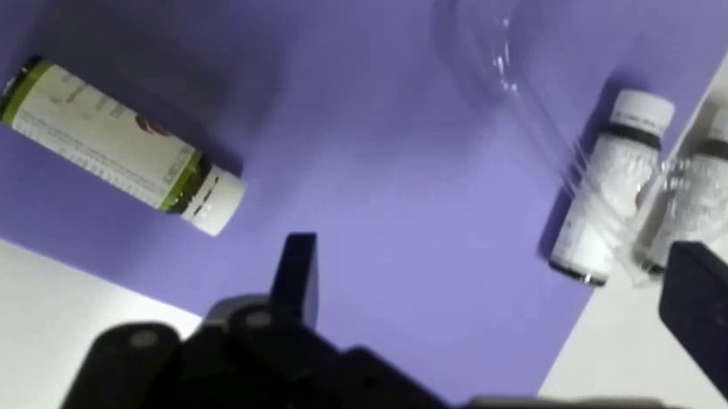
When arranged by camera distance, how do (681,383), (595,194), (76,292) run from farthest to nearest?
(681,383), (595,194), (76,292)

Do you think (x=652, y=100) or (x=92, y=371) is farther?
(x=652, y=100)

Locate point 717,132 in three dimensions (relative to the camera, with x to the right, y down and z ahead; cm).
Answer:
(15.1, -3.1, 27.3)

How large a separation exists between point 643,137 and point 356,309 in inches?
5.17

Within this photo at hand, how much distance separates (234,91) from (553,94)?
0.13 m

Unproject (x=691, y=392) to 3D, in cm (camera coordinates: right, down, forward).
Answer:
(15.6, 9.0, 30.8)

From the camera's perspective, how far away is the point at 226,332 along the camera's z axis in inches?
4.43

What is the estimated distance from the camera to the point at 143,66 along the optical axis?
0.22 meters

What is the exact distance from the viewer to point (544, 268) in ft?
0.90

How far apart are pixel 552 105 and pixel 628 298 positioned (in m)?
0.10

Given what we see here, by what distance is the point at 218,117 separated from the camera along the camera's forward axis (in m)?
0.23

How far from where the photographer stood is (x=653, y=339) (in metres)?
0.30

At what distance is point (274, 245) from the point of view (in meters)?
0.25

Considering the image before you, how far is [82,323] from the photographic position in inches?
9.25

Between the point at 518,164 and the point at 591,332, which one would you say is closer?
the point at 518,164

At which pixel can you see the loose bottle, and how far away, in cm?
(118, 142), 20.3 cm

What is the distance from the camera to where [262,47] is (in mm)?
230

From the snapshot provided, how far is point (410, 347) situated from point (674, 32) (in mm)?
172
